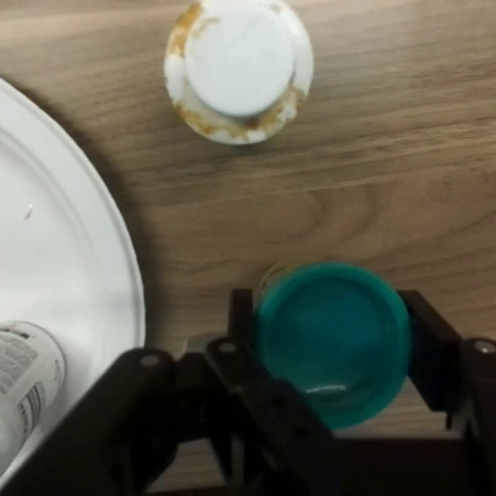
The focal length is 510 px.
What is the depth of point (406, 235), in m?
0.229
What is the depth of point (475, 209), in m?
0.226
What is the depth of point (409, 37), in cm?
20.9
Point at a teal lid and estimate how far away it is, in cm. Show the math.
Location: (333, 339)
Endpoints: (278, 282), (398, 391)
Apparent size = √((398 - 278)² + (391 - 282)²) = 162 px
True size ≈ 5.0 cm
Distance from the camera = focal length × true size / apparent size = 510 × 5.0 / 162 = 15.7 cm
